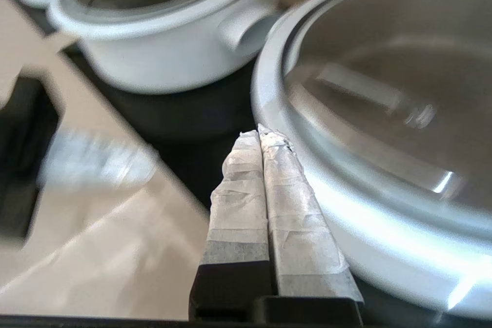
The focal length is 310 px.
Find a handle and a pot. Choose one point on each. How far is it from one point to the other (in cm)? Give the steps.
Handle: pixel (245, 26), depth ≈ 36.5 cm
Pot: pixel (172, 31), depth ≈ 37.2 cm
Gap across the image ≈ 8.8 cm
Depth gap = 37.2 - 36.5 = 0.7 cm
Straight-line distance = sqrt(gap across the image^2 + depth gap^2) = sqrt(8.8^2 + 0.7^2) = 8.8 cm
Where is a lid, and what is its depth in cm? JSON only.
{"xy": [415, 85], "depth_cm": 35.3}
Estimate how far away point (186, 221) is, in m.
0.326
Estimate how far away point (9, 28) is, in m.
0.675
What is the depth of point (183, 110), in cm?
42.9
